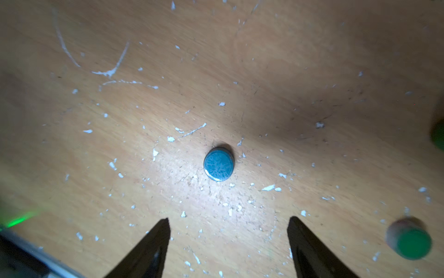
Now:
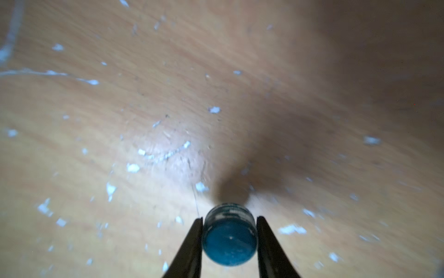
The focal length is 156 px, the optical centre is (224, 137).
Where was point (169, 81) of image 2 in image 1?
[197, 87]
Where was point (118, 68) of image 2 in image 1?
[170, 80]
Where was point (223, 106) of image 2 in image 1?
[226, 102]
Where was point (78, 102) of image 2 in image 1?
[145, 98]
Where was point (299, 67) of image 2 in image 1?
[270, 80]
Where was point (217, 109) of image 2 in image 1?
[223, 103]
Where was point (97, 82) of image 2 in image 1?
[157, 87]
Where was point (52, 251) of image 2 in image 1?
[111, 197]
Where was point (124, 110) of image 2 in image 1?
[170, 103]
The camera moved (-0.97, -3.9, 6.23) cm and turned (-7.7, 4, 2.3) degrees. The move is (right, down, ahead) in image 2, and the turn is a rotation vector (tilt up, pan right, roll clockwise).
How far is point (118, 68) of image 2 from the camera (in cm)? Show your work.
Same point in image 1: (170, 80)
Lens distortion: small
Without the rotation = (170, 80) rotated by (7.7, -4, -2.3) degrees = (151, 55)
Shift in x = 151 - 118 = 33 px
Pixels from centre = 151 - 224 = -73 px
Depth = (focal length * move right - pixels from centre * move ahead) / shift = (156 * (-0.97) - (-73) * 6.23) / 33 = (-151.32 - (-454.79)) / 33 = 303.47 / 33 = 9.2 cm
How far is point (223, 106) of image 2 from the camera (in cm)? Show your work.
Same point in image 1: (226, 102)
Lens distortion: small
Without the rotation = (226, 102) rotated by (7.7, -4, -2.3) degrees = (213, 79)
Shift in y = 79 - 106 = -27 px
Pixels from centre = 79 - 137 = -58 px
Depth = (focal length * move down - pixels from centre * move ahead) / shift = (156 * (-3.9) - (-58) * 6.23) / (-27) = (-608.4 - (-361.34)) / (-27) = -247.06 / (-27) = 9.2 cm
